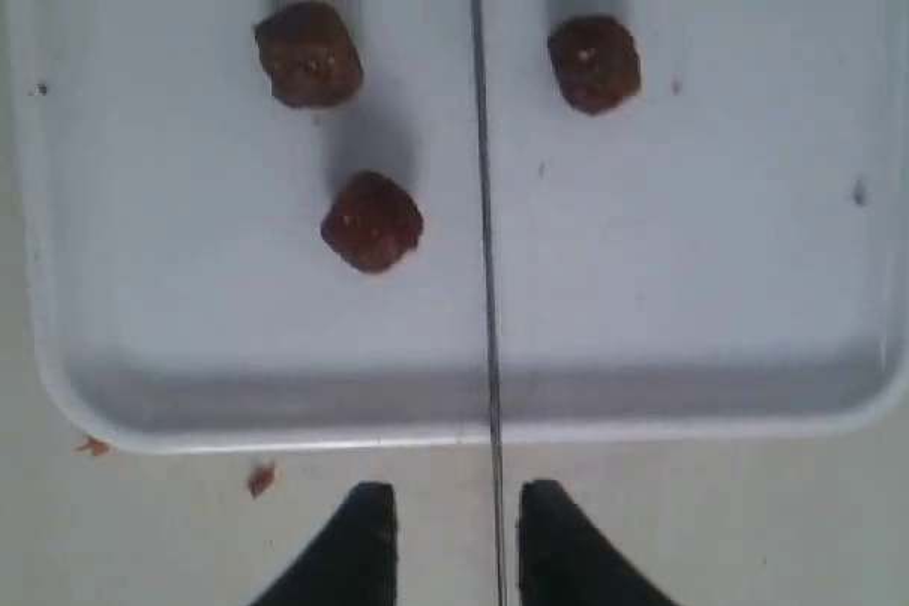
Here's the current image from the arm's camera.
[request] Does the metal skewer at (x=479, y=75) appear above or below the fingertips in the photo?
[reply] above
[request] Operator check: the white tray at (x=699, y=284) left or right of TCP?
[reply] right
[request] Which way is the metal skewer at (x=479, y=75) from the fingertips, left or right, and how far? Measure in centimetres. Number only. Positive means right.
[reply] 0.8
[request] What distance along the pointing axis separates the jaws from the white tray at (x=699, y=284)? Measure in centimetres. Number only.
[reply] 12.0
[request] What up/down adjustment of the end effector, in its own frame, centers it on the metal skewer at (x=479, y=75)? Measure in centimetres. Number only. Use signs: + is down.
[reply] -6.8
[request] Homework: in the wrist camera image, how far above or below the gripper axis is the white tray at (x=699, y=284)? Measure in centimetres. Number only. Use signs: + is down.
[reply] -0.6
